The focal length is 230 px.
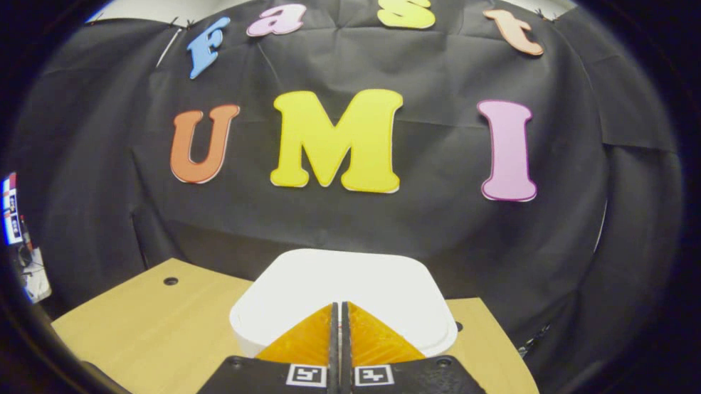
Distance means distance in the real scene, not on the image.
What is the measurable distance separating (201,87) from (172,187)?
1.372 feet

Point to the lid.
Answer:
(312, 284)

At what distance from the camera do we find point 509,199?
1.557 feet

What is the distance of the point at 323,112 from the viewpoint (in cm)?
55.4

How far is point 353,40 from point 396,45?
12.7cm

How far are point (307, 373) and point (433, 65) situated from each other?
2.283 ft

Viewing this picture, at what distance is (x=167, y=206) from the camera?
64.2cm

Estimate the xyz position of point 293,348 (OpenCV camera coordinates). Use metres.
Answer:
(-0.027, 0.083, 0.085)

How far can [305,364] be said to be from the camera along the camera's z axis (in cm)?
7.1

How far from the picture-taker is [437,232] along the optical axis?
537 millimetres

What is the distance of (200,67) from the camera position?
58.6cm

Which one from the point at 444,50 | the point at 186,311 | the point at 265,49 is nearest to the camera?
the point at 186,311

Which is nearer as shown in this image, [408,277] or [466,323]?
[408,277]

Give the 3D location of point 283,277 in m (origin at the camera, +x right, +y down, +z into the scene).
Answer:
(-0.078, 0.107, 0.246)

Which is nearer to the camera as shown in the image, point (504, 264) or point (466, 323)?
point (466, 323)

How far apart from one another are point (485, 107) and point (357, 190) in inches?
16.58

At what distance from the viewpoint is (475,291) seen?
556 mm

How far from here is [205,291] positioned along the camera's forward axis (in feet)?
1.749
